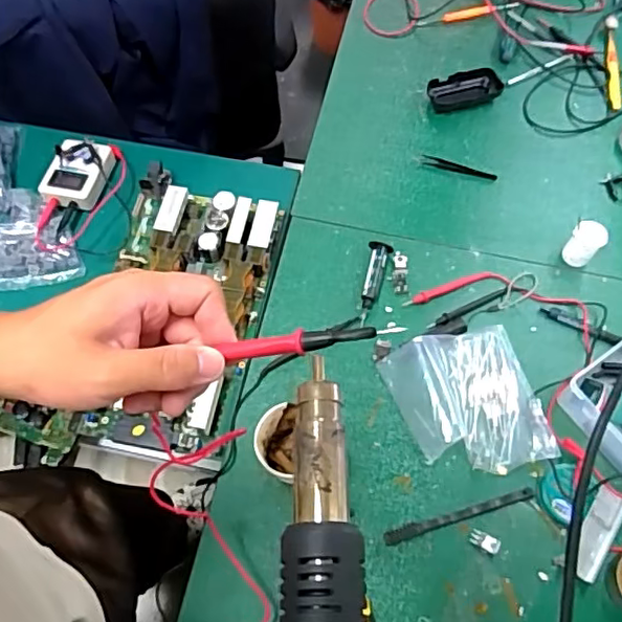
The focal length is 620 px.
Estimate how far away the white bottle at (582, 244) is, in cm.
78.0
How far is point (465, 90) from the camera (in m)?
0.917
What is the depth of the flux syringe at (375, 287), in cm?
77.1
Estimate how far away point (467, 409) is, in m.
0.684
